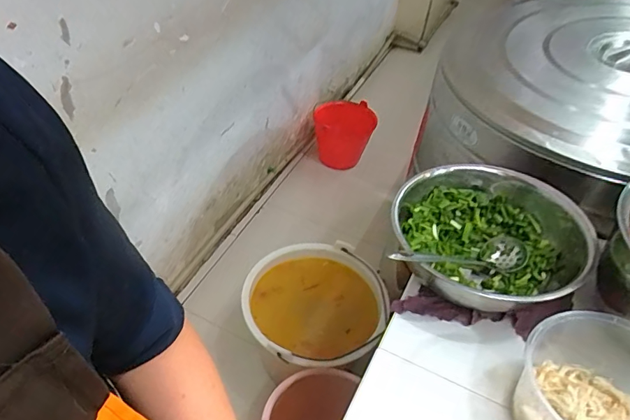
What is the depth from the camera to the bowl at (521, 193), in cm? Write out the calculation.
Edges: (396, 238), (598, 239)
Actual size across the view ≈ 29.3 cm
Size in the image = √((598 - 396)² + (239 - 238)²) = 202 px
Focal length ≈ 460 px
Depth = focal length × actual size / size in the image = 460 × 29.3 / 202 = 66.7 cm
